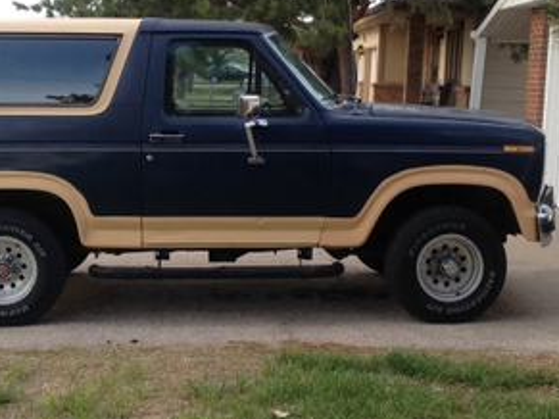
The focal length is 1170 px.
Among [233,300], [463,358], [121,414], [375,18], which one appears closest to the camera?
[121,414]

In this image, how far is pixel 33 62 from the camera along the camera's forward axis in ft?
25.1

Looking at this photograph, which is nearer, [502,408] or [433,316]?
[502,408]

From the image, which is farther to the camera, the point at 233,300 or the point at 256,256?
the point at 256,256

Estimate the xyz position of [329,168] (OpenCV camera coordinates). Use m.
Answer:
(0.33, -0.27, 7.67)

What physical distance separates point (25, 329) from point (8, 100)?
1499 millimetres

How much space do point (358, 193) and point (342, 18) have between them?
12164mm

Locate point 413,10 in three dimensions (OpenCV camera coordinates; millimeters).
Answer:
(2425, -3591, 21065)

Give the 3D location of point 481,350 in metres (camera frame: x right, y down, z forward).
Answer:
(1.22, 0.85, 7.14)

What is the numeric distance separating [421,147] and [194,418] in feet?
9.91

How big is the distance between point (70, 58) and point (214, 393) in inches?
111

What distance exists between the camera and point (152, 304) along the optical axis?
8.49 meters

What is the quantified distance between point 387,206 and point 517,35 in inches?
400

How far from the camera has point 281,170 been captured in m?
7.64

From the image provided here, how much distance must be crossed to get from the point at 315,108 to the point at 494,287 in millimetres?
1701

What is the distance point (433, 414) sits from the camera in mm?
5554

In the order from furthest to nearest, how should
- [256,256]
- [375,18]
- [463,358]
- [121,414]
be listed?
[375,18] → [256,256] → [463,358] → [121,414]

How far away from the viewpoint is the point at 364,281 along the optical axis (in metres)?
9.41

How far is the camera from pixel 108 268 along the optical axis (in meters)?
7.92

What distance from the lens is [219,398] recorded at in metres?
5.81

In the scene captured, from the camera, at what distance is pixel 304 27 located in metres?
19.6

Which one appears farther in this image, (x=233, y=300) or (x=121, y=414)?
(x=233, y=300)

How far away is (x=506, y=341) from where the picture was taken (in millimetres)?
7495
